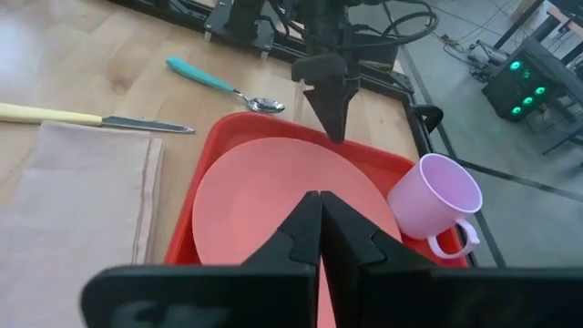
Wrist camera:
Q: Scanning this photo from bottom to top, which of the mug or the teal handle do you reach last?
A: the teal handle
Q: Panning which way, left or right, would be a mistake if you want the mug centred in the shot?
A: left
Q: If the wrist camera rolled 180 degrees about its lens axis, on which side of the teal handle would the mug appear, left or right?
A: left
